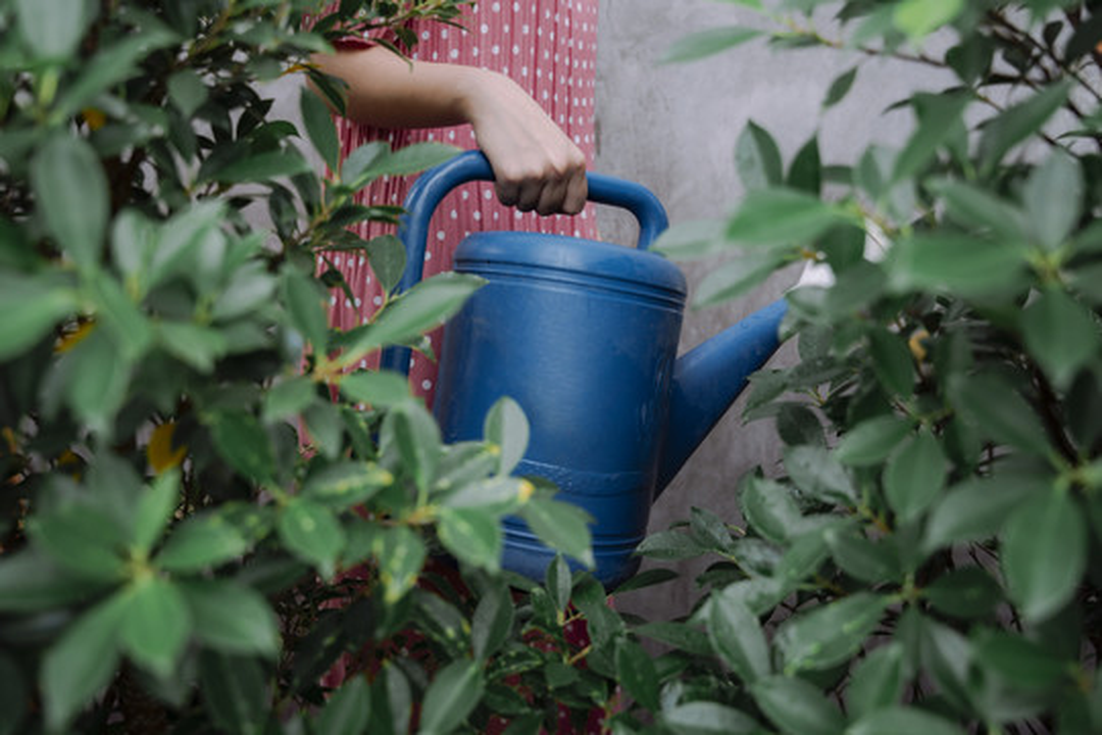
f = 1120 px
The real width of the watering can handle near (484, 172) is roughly 21 cm.
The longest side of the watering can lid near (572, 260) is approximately 18 cm.
